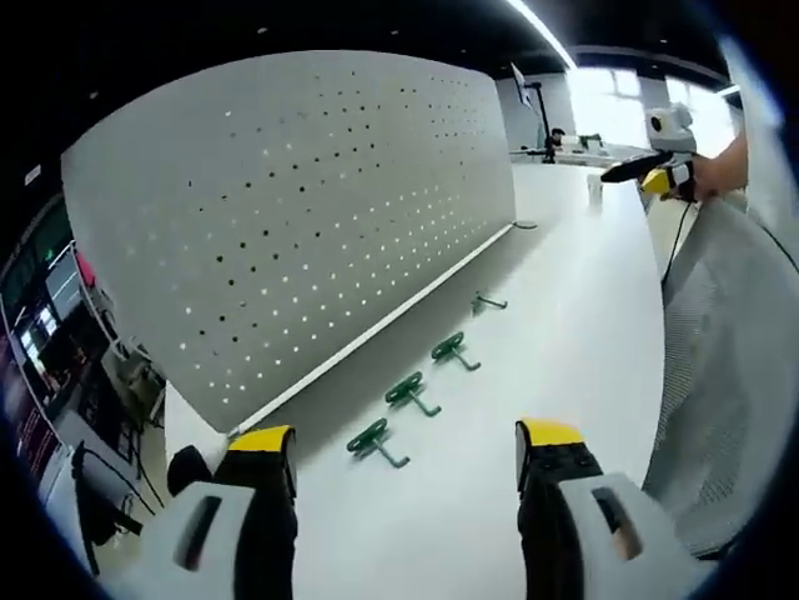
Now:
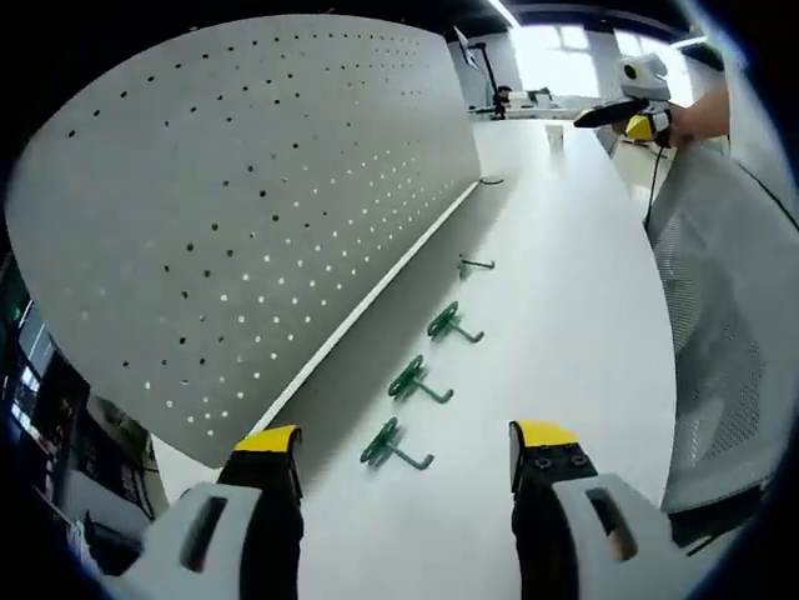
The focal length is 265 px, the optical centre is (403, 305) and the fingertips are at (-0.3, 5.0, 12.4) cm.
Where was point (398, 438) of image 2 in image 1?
[384, 438]
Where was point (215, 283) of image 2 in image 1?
[258, 278]
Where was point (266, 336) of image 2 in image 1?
[293, 331]
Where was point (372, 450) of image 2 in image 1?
[359, 442]
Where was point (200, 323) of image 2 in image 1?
[240, 307]
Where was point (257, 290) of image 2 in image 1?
[293, 291]
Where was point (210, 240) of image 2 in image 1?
[260, 242]
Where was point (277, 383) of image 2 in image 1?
[294, 372]
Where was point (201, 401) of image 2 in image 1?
[225, 372]
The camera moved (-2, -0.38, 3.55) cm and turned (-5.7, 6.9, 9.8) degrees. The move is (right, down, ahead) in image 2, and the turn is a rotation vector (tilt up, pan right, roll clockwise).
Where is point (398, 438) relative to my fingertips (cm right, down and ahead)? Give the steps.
Match in image 1: (384, 438)
Lens distortion: small
Corrected for the turn = (384, 438) rotated by (5.7, -6.9, -9.8) degrees = (373, 412)
Shift in y = 412 - 438 = -26 px
Pixels from centre = 412 - 305 = 107 px
Depth = (focal length * move down - pixels from centre * move ahead) / shift = (265 * (-0.38) - 107 * 3.55) / (-26) = (-100.7 - 379.85) / (-26) = -480.55 / (-26) = 18.5 cm
Right of the camera ~ -0.4 cm
Down from the camera ~ 10.2 cm
From the fingertips = (right, down, depth) - fingertips = (-0.4, 10.2, 18.5) - (-0.3, 5.0, 12.4) = (-0.1, 5.2, 6.1) cm
Between the fingers? no
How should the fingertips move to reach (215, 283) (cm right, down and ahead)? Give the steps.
Match in image 1: (258, 278)
Lens distortion: too large to triangulate
Depth ~ 17.1 cm
Right of the camera ~ -14.9 cm
Down from the camera ~ -1.7 cm
From the fingertips = (right, down, depth) - fingertips = (-14.9, -1.7, 17.1) - (-0.3, 5.0, 12.4) = (-14.6, -6.7, 4.7) cm
Between the fingers? no
